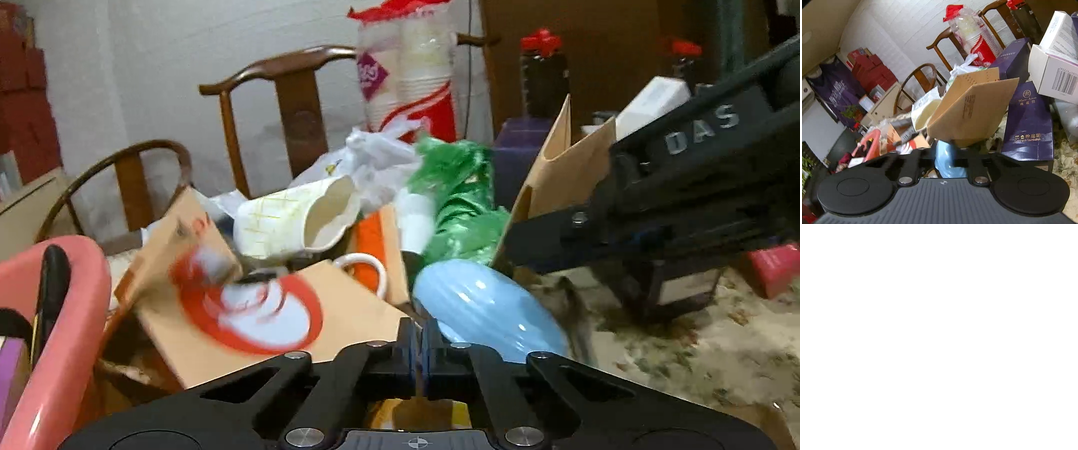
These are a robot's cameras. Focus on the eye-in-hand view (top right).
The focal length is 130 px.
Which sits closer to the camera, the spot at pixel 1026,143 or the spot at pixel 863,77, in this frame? Going with the spot at pixel 1026,143.
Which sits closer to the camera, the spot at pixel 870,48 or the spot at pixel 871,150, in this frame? Going with the spot at pixel 871,150.
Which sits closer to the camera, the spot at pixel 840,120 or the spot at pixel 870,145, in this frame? Going with the spot at pixel 870,145.
